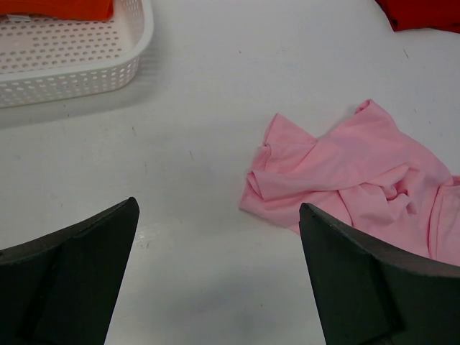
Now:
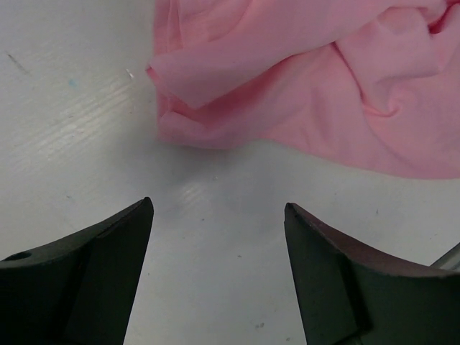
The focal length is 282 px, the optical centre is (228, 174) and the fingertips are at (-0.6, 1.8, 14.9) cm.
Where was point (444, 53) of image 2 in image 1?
[397, 213]
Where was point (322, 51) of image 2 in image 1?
[331, 194]
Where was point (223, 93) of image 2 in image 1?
[280, 194]
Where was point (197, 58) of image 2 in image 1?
[273, 174]
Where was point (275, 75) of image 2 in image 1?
[305, 198]
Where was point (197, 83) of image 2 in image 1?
[270, 184]
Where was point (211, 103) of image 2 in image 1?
[272, 198]
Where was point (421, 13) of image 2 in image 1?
[382, 189]
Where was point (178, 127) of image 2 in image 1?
[254, 203]
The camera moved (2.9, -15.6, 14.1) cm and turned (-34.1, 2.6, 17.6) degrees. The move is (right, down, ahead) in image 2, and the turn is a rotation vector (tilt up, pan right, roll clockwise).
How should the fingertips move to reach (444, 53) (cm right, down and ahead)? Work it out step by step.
In image 1: (397, 213)
Lens distortion: small
Without the rotation = (397, 213) rotated by (34.1, -2.6, -17.6) degrees = (382, -23)
Disparity in y = -23 − 53 = -76 px
Pixels from centre = -23 − 174 = -197 px
Depth = (focal length × move down − pixels from centre × move ahead) ÷ disparity = (282 × (-15.6) − (-197) × 14.1) ÷ (-76) = (-4399.2 − (-2777.7)) ÷ (-76) = -1621.5 ÷ (-76) = 21.3 cm
Right of the camera ≈ 16.5 cm
Down from the camera ≈ -9.2 cm
Offset = (right, down, depth) − fingertips = (16.5, -9.2, 21.3) − (-0.6, 1.8, 14.9) = (17.1, -11.0, 6.4) cm
Between the fingers? no
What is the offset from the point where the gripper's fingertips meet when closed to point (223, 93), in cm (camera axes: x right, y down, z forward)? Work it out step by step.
In image 1: (280, 194)
Lens distortion: small
Without the rotation = (280, 194) rotated by (34.1, -2.6, -17.6) degrees = (249, -4)
Disparity in y = -4 − 93 = -97 px
Pixels from centre = -4 − 174 = -178 px
Depth = (focal length × move down − pixels from centre × move ahead) ÷ disparity = (282 × (-15.6) − (-178) × 14.1) ÷ (-97) = (-4399.2 − (-2509.8)) ÷ (-97) = -1889.4 ÷ (-97) = 19.5 cm
Right of the camera = (x − centre x) × depth ÷ focal length = (223 − 228) × 19.5 ÷ 282 = -0.3 cm
Down from the camera = (y − centre y) × depth ÷ focal length = (93 − 174) × 19.5 ÷ 282 = -5.6 cm
Offset = (right, down, depth) − fingertips = (-0.3, -5.6, 19.5) − (-0.6, 1.8, 14.9) = (0.3, -7.4, 4.6) cm
Between the fingers? no
